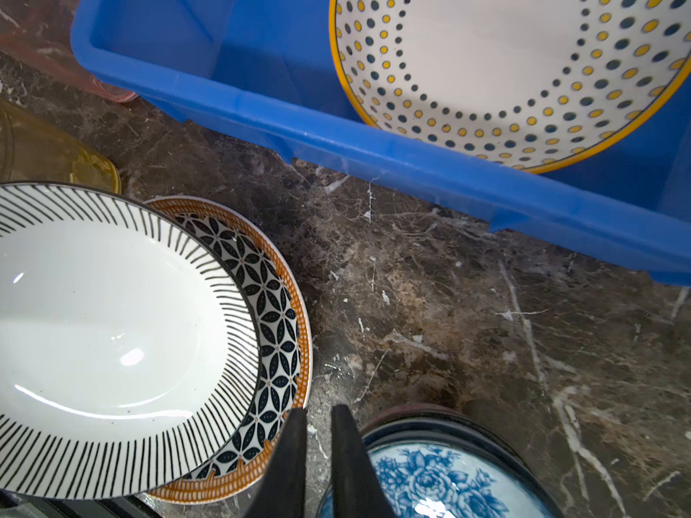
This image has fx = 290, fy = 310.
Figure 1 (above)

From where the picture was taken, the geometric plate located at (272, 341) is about 0.21 m away.
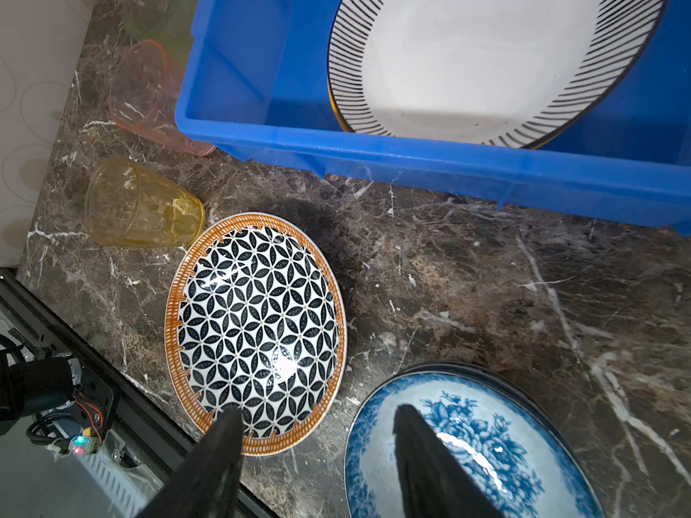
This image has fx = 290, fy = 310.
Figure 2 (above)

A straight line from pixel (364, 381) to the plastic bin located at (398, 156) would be 0.18 m long.
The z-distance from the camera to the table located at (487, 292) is 0.24 m.
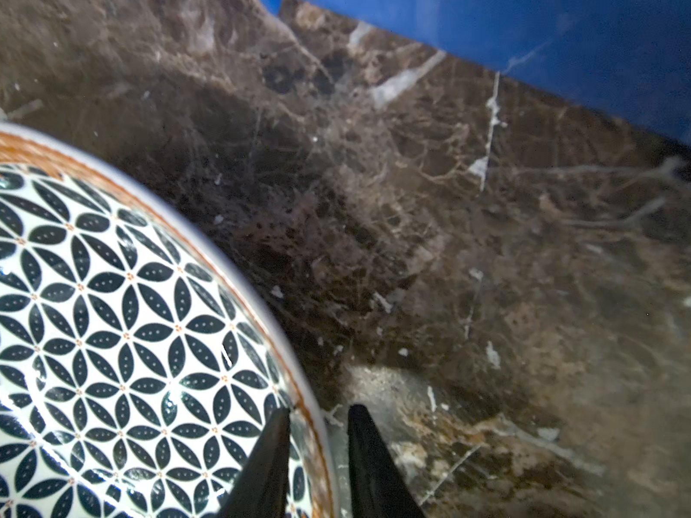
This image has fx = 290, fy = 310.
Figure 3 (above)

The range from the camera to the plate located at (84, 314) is 0.11 m.
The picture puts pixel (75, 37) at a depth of 0.09 m.
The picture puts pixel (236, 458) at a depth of 0.12 m.
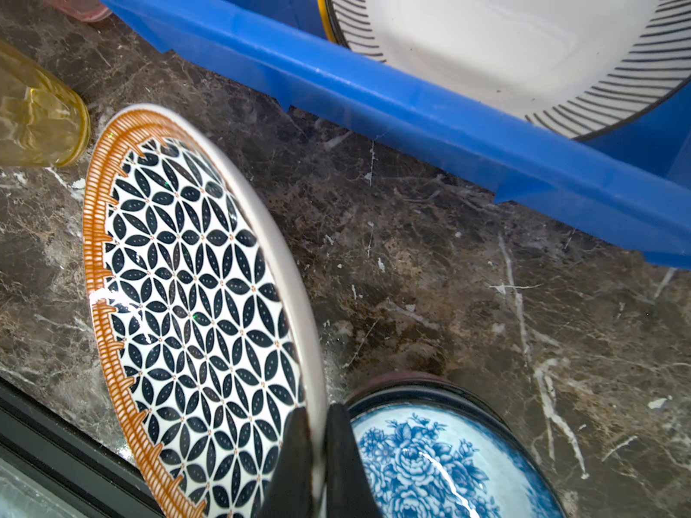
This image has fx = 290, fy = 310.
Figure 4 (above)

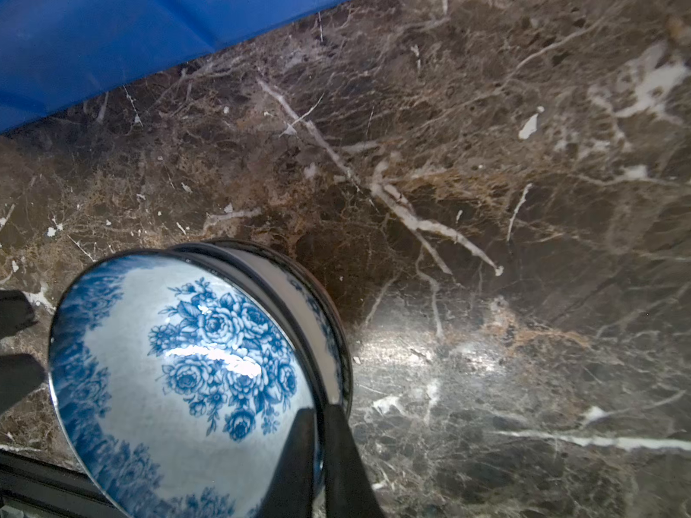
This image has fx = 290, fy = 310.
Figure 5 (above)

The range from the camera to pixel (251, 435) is 0.14 m.
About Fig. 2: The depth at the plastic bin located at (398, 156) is 0.17 m.
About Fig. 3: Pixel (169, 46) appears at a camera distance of 0.09 m.
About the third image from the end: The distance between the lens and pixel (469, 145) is 0.09 m.
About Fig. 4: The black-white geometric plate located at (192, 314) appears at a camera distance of 0.17 m.
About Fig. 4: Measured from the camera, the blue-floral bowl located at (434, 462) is 0.18 m away.
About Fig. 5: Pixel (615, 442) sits 0.16 m from the camera.
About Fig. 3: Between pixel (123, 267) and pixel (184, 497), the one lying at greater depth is pixel (184, 497).
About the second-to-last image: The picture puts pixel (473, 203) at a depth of 0.21 m.
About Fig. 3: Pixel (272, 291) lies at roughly 0.11 m from the camera.
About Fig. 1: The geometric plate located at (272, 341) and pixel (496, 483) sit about 0.15 m from each other.
